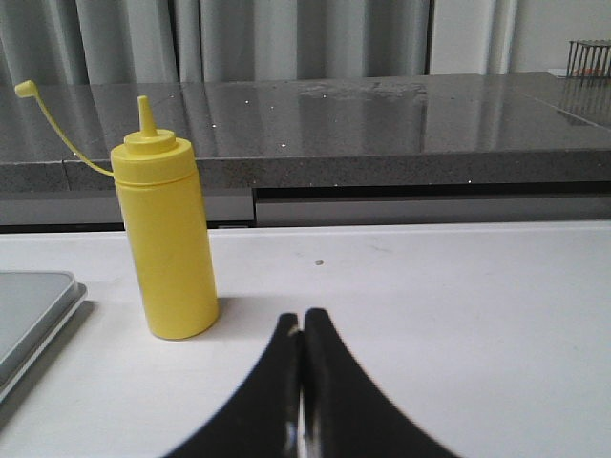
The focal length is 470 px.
Query: How far must the jaws travel forward to reach the level of the bottle seen at [168, 239]? Roughly is fine.
Result: 23 cm
Query: distance left right from fingers to the bottle seen at [168, 239]? Roughly is fine.
Result: left 11 cm
